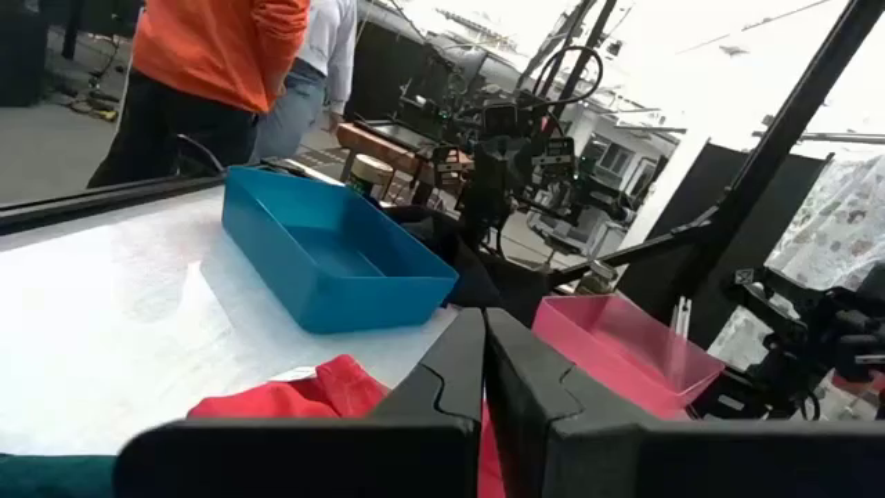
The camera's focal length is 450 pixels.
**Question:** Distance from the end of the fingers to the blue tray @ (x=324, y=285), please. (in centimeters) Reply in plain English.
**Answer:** The distance separating the blue tray from the fingertips is 30.0 centimetres.

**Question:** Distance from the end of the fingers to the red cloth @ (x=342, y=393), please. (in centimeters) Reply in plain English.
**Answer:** The distance separating the red cloth @ (x=342, y=393) from the fingertips is 23.5 centimetres.

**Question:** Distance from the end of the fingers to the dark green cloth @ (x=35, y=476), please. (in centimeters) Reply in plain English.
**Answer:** The distance separating the dark green cloth @ (x=35, y=476) from the fingertips is 23.6 centimetres.

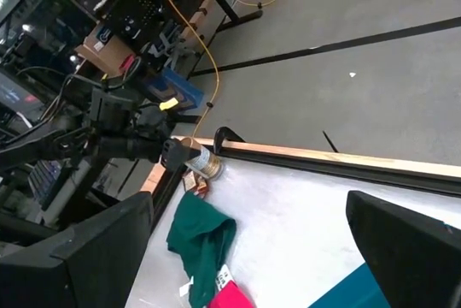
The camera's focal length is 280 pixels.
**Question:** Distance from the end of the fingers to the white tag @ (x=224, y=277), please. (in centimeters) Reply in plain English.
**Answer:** The distance separating the white tag @ (x=224, y=277) from the fingertips is 45.0 centimetres.

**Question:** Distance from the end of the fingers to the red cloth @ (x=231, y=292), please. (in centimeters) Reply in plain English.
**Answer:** The distance separating the red cloth @ (x=231, y=292) from the fingertips is 41.1 centimetres.

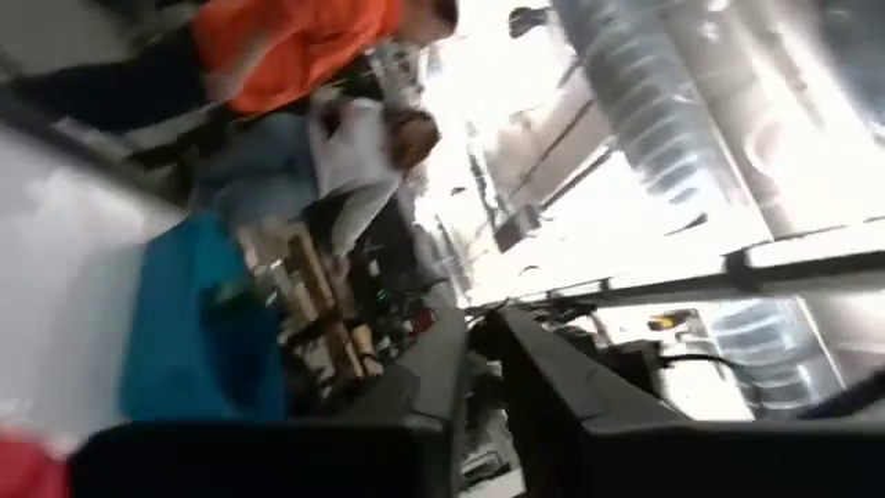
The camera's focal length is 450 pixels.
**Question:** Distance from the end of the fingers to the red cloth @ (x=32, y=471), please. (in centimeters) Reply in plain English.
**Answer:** The distance separating the red cloth @ (x=32, y=471) from the fingertips is 28.0 centimetres.

